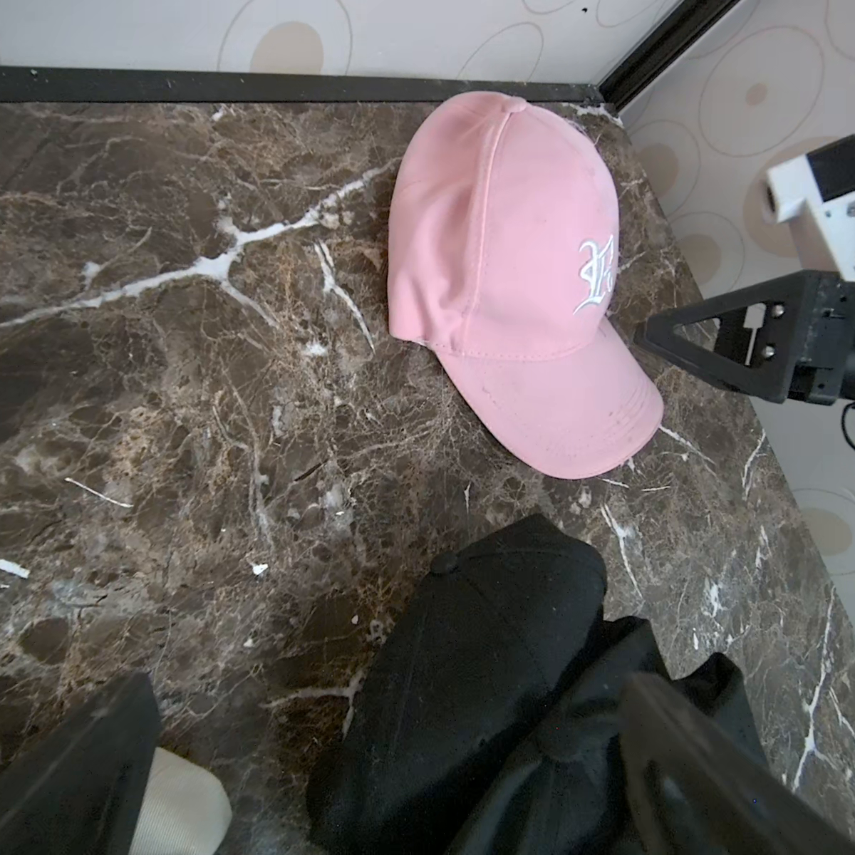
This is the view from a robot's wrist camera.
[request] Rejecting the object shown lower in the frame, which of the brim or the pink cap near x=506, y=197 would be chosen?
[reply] the pink cap
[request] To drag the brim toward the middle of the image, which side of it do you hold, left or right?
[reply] left
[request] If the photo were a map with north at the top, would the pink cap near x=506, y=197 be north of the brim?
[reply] yes
